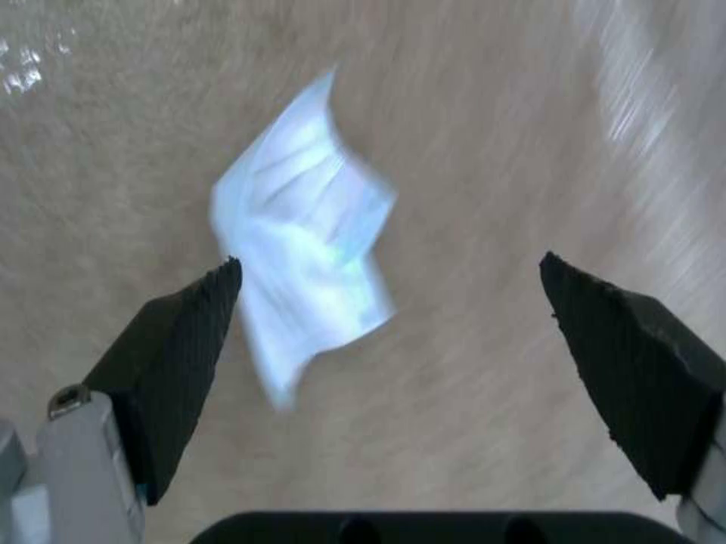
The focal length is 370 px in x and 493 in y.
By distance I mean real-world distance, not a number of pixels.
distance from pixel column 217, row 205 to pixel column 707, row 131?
14 inches
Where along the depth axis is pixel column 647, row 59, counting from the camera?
10 inches
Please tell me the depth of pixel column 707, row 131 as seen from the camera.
11 inches
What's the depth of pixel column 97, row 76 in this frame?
8 inches
